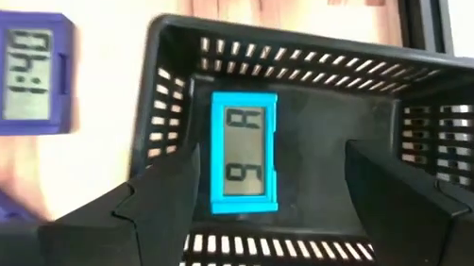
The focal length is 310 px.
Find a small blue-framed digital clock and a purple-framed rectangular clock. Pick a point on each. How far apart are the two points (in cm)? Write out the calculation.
Small blue-framed digital clock: at (244, 109), depth ~ 16.3 cm
Purple-framed rectangular clock: at (29, 67), depth ~ 15.3 cm
Gap across the image ~ 11.0 cm
Depth gap = 16.3 - 15.3 = 1.0 cm
Straight-line distance = sqrt(gap across the image**2 + depth gap**2) = sqrt(11.0**2 + 1.0**2) = 11.0 cm
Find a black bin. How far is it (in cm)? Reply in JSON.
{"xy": [403, 98], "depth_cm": 18.3}
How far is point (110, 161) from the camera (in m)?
0.166
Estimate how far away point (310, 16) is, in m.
0.187
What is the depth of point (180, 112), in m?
0.158
